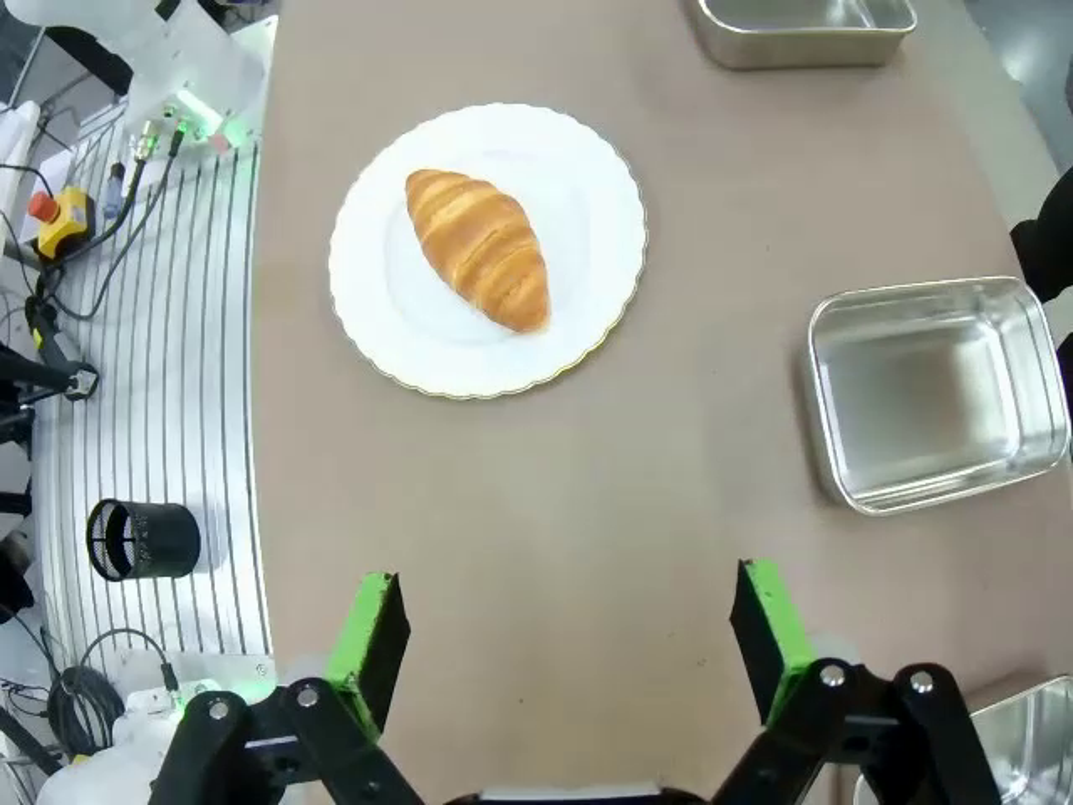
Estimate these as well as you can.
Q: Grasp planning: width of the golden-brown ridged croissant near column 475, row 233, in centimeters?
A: 6.5 centimeters
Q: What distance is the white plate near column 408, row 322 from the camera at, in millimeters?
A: 398 millimeters
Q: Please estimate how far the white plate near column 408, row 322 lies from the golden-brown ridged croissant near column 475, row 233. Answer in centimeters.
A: 7.8 centimeters
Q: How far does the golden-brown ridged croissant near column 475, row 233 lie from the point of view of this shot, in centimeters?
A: 36.4 centimeters
